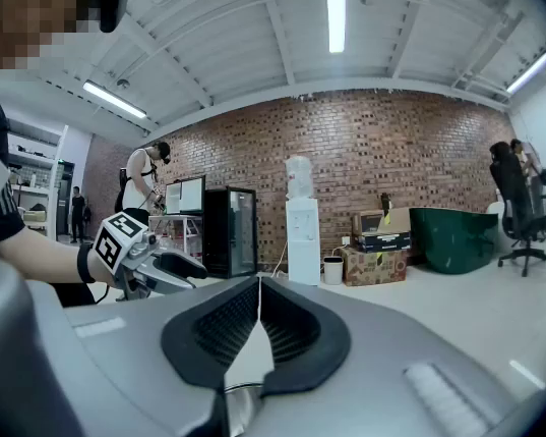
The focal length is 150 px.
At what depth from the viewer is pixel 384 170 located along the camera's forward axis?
168.6 centimetres

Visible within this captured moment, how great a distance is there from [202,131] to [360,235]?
109.44 inches

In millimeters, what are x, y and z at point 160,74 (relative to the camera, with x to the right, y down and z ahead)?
(-1743, -2215, 1409)

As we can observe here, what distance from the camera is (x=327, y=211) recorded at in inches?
72.39

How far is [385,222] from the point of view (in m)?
1.348

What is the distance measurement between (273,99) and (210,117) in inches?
44.48

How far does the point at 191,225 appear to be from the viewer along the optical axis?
1932 millimetres

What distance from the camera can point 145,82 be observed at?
1.429m

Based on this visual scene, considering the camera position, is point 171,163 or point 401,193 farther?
point 171,163

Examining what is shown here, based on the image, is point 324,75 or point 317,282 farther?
point 324,75

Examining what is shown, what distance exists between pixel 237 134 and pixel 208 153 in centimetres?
54.9

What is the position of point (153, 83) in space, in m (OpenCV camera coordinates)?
(-1.957, -2.196, 1.504)

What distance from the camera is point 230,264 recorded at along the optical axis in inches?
65.95

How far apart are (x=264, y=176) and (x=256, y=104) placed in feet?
4.147

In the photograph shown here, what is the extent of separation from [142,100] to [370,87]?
13.090 ft

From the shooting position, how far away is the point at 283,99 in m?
1.964

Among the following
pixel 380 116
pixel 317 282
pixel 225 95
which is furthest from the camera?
pixel 225 95

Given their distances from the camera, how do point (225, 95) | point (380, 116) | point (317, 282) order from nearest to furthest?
point (317, 282), point (380, 116), point (225, 95)

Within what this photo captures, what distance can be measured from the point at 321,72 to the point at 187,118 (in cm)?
255.2

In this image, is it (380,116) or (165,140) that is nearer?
(380,116)

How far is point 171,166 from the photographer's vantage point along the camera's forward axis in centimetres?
234.9

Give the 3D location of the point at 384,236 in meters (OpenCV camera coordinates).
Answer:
(1.080, 0.196, 1.329)

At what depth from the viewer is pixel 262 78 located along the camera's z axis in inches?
74.82
